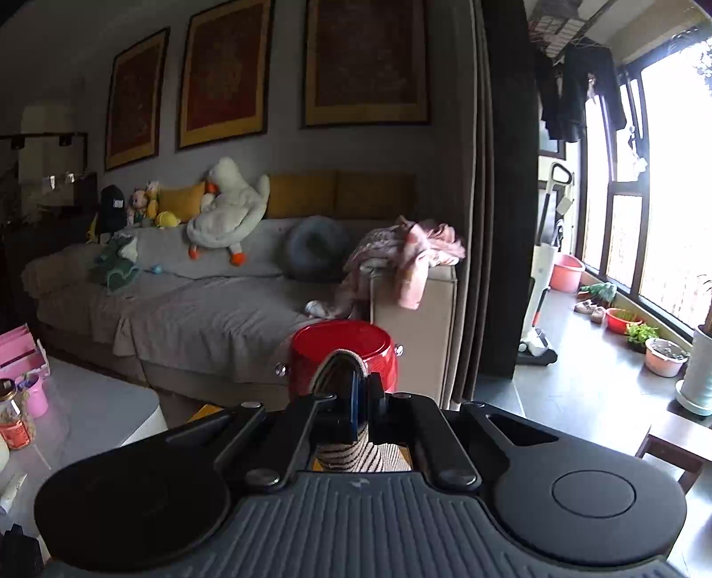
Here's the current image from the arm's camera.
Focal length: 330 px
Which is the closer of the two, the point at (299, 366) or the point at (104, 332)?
The nearer one is the point at (299, 366).
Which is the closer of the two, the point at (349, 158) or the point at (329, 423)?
The nearer one is the point at (329, 423).
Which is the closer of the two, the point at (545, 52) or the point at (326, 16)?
The nearer one is the point at (326, 16).
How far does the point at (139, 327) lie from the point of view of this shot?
The depth is 3.9 feet.
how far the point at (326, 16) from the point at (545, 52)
Somewhere around 5.8 feet.
